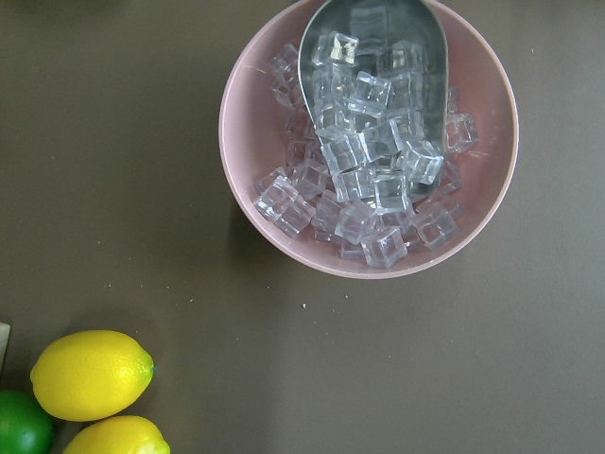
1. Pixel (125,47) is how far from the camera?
About 40.3 cm
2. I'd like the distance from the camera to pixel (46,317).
About 38.3 cm
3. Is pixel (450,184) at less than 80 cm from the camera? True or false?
True
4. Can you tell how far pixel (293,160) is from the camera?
About 36.5 cm
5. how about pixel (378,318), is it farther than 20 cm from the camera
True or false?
True
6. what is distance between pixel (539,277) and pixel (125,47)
About 42.4 cm
